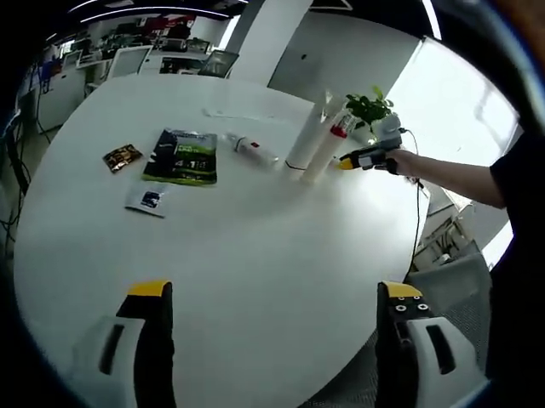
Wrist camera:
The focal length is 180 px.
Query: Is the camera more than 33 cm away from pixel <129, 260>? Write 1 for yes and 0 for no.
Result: 0
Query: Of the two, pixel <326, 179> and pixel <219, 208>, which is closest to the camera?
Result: Pixel <219, 208>.
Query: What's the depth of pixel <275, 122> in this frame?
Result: 54.0 cm.
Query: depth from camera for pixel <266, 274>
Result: 19.7 cm.
